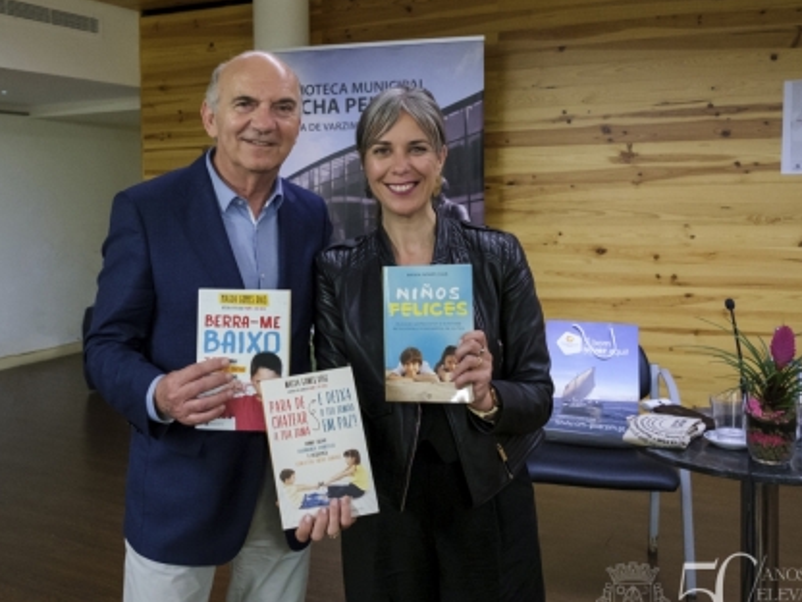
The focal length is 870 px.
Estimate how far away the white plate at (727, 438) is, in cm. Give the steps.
Edge pixels: (703, 436), (746, 439)
Physical size ≈ 10.1 cm
Apparent size = √((746 − 703)² + (439 − 436)²) = 43 px
Distance = focal length × physical size ÷ apparent size = 870 × 10.1 ÷ 43 = 204.3 cm
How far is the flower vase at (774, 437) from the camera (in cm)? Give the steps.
Edge pixels: (771, 410), (771, 466)
Physical size ≈ 11.9 cm
Apparent size = 466 − 410 = 56 px
Distance = focal length × physical size ÷ apparent size = 870 × 11.9 ÷ 56 = 184.9 cm
